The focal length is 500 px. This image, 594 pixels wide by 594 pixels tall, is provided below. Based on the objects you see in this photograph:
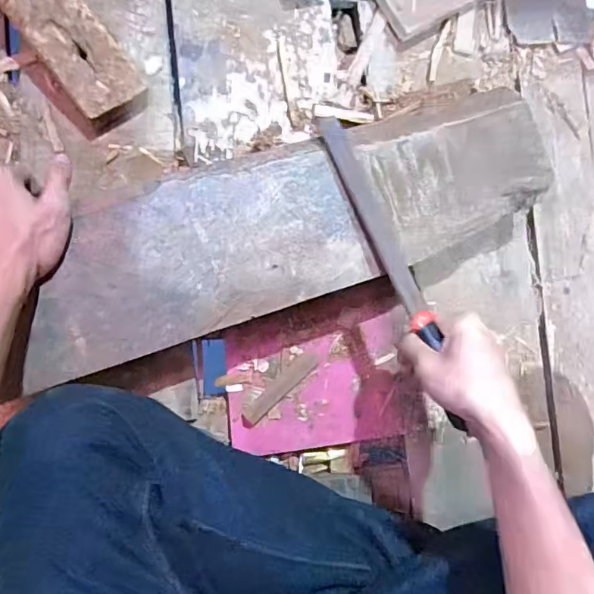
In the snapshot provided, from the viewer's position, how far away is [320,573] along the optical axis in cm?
40.8

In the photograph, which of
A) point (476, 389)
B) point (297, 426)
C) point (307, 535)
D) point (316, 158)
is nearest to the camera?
point (476, 389)

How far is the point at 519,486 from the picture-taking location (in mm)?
344

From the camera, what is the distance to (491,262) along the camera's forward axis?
0.58 m

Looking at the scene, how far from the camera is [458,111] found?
0.50 metres

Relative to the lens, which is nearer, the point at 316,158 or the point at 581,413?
the point at 316,158

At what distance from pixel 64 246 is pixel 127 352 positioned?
101 millimetres

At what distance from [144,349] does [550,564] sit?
33.4 centimetres

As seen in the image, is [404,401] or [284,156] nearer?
[284,156]

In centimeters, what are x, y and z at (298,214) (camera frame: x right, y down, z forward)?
(0.2, -7.4, 45.0)

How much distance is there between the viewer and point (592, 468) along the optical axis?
23.15 inches

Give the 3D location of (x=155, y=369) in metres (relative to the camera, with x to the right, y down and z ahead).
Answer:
(-0.138, 0.071, 0.484)

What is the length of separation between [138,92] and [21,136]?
0.414 ft

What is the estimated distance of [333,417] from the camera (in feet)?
1.77

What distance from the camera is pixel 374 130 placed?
48.5cm

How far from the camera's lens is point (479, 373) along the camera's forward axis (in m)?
0.38

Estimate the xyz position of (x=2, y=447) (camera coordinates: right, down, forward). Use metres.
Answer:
(-0.185, 0.095, 0.313)

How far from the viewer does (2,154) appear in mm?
497

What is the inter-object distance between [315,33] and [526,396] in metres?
0.48

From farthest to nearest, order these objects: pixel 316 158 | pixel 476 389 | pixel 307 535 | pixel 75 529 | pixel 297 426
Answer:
1. pixel 297 426
2. pixel 316 158
3. pixel 307 535
4. pixel 476 389
5. pixel 75 529

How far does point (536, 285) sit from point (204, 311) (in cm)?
39.8

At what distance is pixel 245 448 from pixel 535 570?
0.29 m

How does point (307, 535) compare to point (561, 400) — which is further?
point (561, 400)
